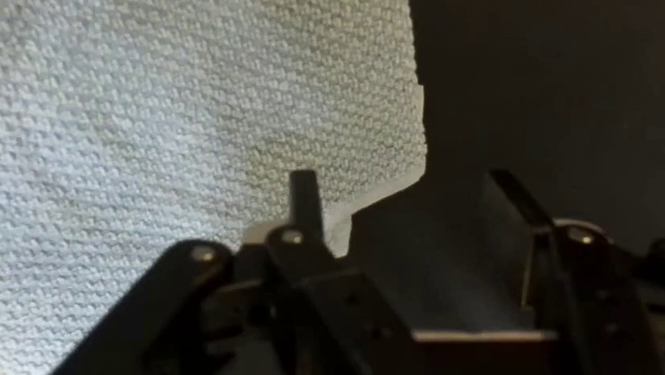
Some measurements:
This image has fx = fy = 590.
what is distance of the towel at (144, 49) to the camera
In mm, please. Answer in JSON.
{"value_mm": 178}
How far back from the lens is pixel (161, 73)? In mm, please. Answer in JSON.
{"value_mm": 184}
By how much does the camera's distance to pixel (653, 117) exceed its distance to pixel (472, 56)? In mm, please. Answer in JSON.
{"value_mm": 58}
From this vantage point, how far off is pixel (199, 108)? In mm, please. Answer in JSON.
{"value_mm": 198}
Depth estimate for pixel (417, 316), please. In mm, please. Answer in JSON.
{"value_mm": 307}
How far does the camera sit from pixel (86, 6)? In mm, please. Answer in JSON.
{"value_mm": 162}
